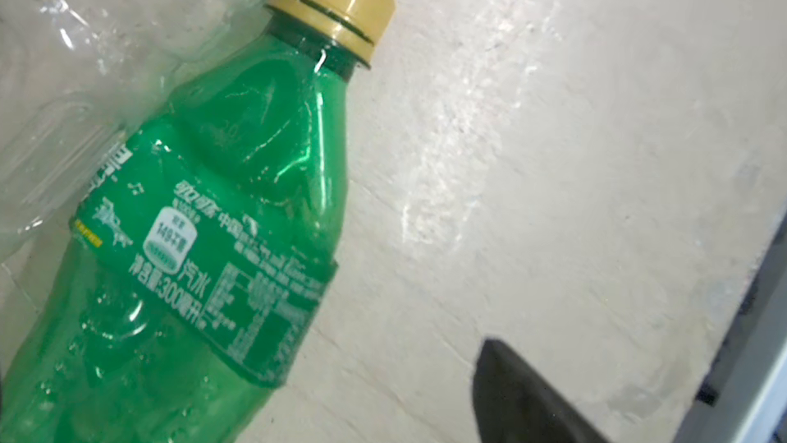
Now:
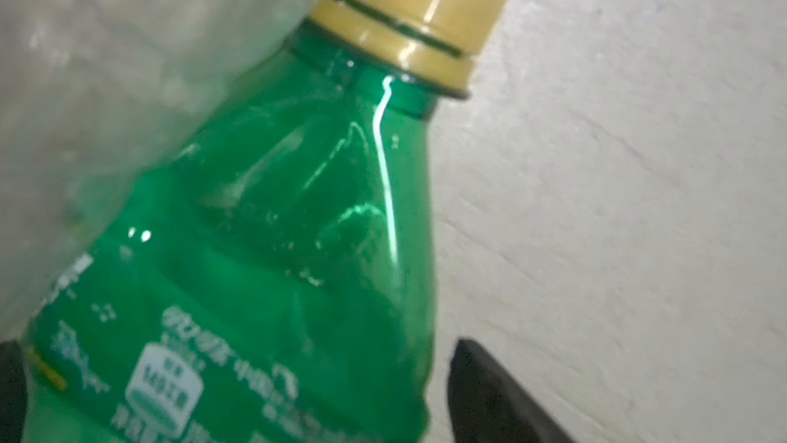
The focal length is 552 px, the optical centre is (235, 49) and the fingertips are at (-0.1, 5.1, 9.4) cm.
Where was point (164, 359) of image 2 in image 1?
[173, 217]
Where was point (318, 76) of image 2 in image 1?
[284, 44]
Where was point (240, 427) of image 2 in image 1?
[218, 259]
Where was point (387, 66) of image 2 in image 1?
[324, 36]
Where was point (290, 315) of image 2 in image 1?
[255, 187]
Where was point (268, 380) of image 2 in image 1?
[240, 225]
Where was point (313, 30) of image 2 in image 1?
[281, 15]
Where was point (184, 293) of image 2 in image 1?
[191, 173]
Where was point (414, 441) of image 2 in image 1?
[326, 276]
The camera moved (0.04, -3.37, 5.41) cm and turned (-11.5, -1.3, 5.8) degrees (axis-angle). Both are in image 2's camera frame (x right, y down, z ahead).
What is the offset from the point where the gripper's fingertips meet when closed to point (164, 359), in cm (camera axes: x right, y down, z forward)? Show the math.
In image 1: (173, 217)
Lens distortion: small
Corrected for the turn = (173, 217) rotated by (11.5, 1.3, -5.8) degrees = (199, 106)
Shift in y = 106 - 359 = -253 px
Pixels from centre = 106 - 49 = 57 px
Depth = (focal length * move down - pixels from centre * move ahead) / shift = (552 * (-3.37) - 57 * 5.41) / (-253) = (-1860.24 - 308.37) / (-253) = -2168.61 / (-253) = 8.6 cm
Right of the camera ≈ -1.1 cm
Down from the camera ≈ 4.5 cm
Offset = (right, down, depth) - fingertips = (-1.1, 4.5, 8.6) - (-0.1, 5.1, 9.4) = (-1.0, -0.6, -0.8) cm
Between the fingers? yes
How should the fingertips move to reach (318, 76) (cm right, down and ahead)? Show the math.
In image 1: (284, 44)
Lens distortion: small
Corrected for the turn = (284, 44) rotated by (11.5, 1.3, -5.8) degrees = (291, -74)
Shift in y = -74 - 76 = -150 px
Pixels from centre = -74 - 49 = -123 px
Depth = (focal length * move down - pixels from centre * move ahead) / shift = (552 * (-3.37) - (-123) * 5.41) / (-150) = (-1860.24 - (-665.43)) / (-150) = -1194.81 / (-150) = 8.0 cm
Right of the camera = (x - centre x) * depth / focal length = (318 - 235) * 8.0 / 552 = 1.2 cm
Down from the camera = (y - centre y) * depth / focal length = (76 - 49) * 8.0 / 552 = 0.4 cm
Offset = (right, down, depth) - fingertips = (1.2, 0.4, 8.0) - (-0.1, 5.1, 9.4) = (1.3, -4.7, -1.4) cm
Between the fingers? no
